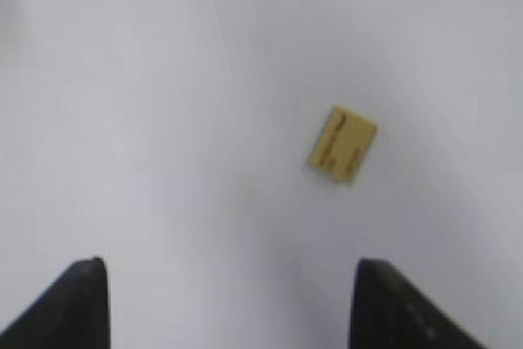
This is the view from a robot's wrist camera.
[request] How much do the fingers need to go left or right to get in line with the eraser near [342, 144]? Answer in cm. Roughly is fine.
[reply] 6 right
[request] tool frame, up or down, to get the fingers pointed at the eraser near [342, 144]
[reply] down
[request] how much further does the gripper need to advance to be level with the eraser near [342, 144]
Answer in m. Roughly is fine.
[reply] 0.19
